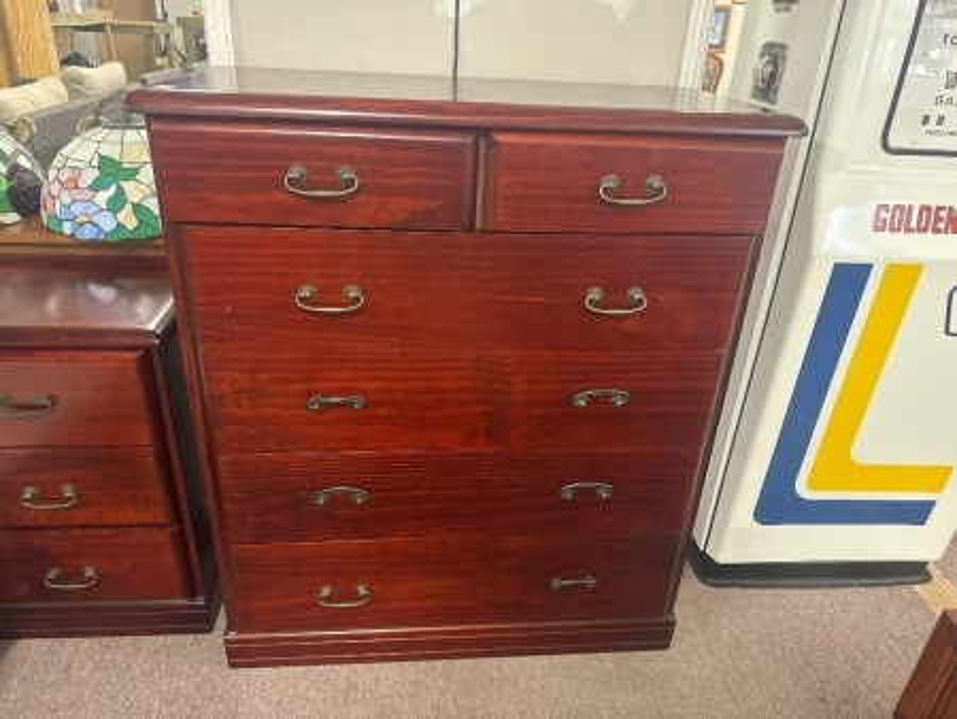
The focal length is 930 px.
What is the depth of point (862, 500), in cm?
210.8
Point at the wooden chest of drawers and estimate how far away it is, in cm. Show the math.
Pixel: (456, 352)
Opposite edges: (398, 658), (494, 90)
Apparent span = √((494 − 398)² + (658 − 90)²) = 576 px
Physical span ≈ 99.5 cm
Depth = focal length × physical span ÷ apparent span = 930 × 99.5 ÷ 576 = 160.7 cm
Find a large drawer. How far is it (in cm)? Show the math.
Pixel: (462, 288)
Opposite edges: (190, 283), (739, 292)
Apparent span = √((739 − 190)² + (292 − 283)²) = 549 px
Physical span ≈ 92.0 cm
Depth = focal length × physical span ÷ apparent span = 930 × 92.0 ÷ 549 = 155.8 cm
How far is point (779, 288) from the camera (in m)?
1.901
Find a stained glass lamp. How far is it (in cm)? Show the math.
Pixel: (103, 184)
Opposite edges: (77, 239), (137, 115)
Apparent span = √((137 − 77)² + (239 − 115)²) = 138 px
Physical span ≈ 28.0 cm
Depth = focal length × physical span ÷ apparent span = 930 × 28.0 ÷ 138 = 188.7 cm
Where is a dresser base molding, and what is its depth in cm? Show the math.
Pixel: (447, 643)
Opposite edges: (226, 651), (673, 634)
Apparent span = √((673 − 226)² + (651 − 634)²) = 447 px
Physical span ≈ 93.2 cm
Depth = focal length × physical span ÷ apparent span = 930 × 93.2 ÷ 447 = 193.9 cm
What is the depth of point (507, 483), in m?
1.766
